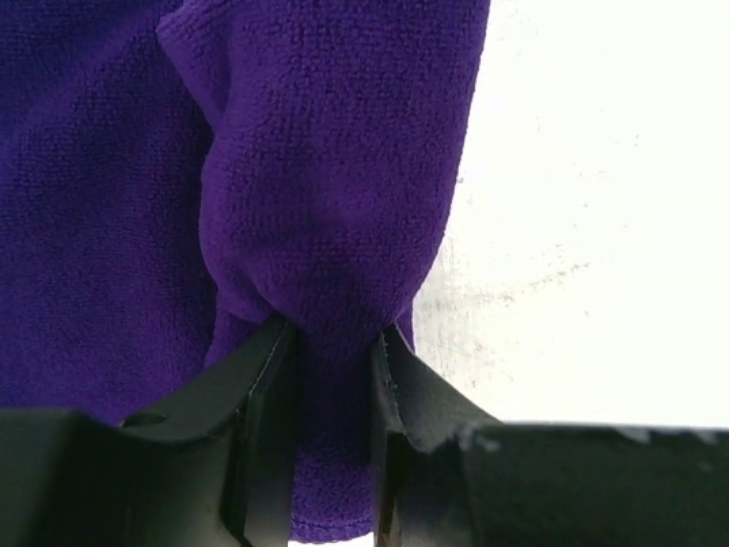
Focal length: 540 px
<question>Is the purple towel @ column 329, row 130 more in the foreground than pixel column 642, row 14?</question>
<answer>Yep.</answer>
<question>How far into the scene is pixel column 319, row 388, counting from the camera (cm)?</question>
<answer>Around 12.7 centimetres.</answer>
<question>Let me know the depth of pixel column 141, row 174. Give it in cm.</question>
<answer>The camera is 14.1 centimetres from pixel column 141, row 174.</answer>
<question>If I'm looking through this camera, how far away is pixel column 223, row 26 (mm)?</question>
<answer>It's roughly 114 millimetres from the lens.</answer>
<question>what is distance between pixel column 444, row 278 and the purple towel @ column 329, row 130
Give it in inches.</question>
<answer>Roughly 3.4 inches.</answer>
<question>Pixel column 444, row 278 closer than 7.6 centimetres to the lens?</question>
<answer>Nope.</answer>
